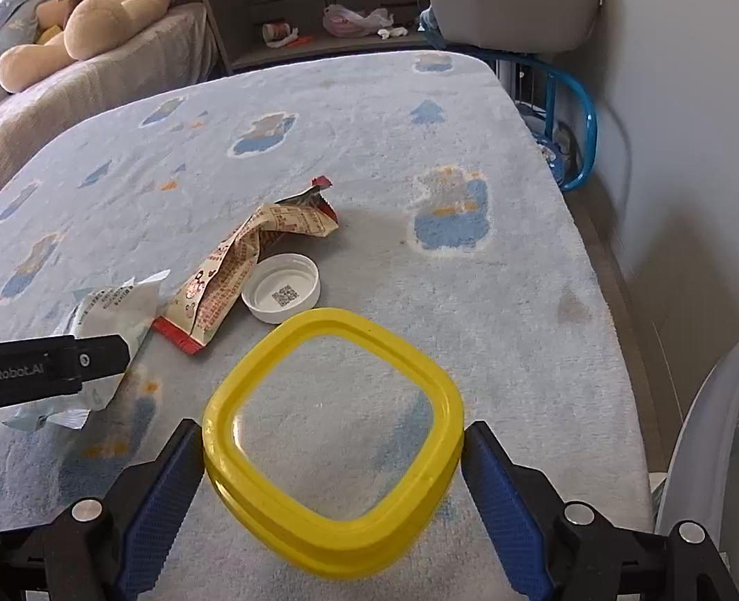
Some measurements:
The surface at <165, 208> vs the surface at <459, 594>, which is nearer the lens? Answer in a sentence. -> Between the surface at <165, 208> and the surface at <459, 594>, the one closer to the camera is the surface at <459, 594>.
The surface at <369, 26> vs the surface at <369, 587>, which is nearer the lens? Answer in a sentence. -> Between the surface at <369, 26> and the surface at <369, 587>, the one closer to the camera is the surface at <369, 587>.
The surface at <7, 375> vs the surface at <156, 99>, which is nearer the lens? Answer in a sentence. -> Between the surface at <7, 375> and the surface at <156, 99>, the one closer to the camera is the surface at <7, 375>.
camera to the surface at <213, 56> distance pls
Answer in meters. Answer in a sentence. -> Seen from the camera, the surface at <213, 56> lies at a depth of 1.293 metres.
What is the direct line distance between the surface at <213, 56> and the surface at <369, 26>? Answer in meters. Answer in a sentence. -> The 3D distance between the surface at <213, 56> and the surface at <369, 26> comes to 0.612 metres.
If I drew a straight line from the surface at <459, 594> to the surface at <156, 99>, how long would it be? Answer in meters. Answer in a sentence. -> distance from the surface at <459, 594> to the surface at <156, 99> is roughly 0.664 metres
